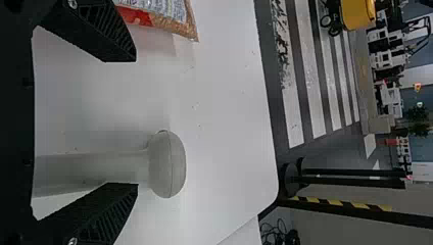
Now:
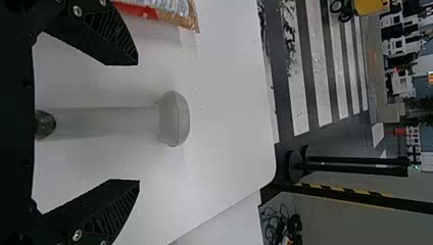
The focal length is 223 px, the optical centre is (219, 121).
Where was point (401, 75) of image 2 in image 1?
[389, 87]
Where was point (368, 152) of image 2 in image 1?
[361, 163]
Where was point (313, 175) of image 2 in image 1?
[309, 187]
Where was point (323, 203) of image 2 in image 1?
[320, 217]
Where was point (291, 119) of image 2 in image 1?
[286, 132]
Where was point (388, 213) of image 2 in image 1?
[387, 227]
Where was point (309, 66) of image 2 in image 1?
[302, 79]
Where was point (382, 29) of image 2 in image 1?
[369, 43]
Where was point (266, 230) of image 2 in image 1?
out of view
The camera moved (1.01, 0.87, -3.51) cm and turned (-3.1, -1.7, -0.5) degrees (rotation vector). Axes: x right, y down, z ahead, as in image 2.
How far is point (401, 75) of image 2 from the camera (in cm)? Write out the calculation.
Match in image 1: (389, 87)
Lens distortion: small
Without the rotation = (389, 87) rotated by (3.1, 1.7, 0.5) degrees = (402, 75)
Parallax in x = 402 - 401 = 1 px, too small to triangulate
Depth by eye: about 714.0 cm
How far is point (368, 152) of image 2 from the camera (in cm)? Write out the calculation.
Match in image 1: (361, 163)
Lens distortion: small
Without the rotation = (361, 163) rotated by (3.1, 1.7, 0.5) degrees = (369, 153)
Parallax in x = 369 - 368 = 1 px, too small to triangulate
Depth by eye: about 497.7 cm
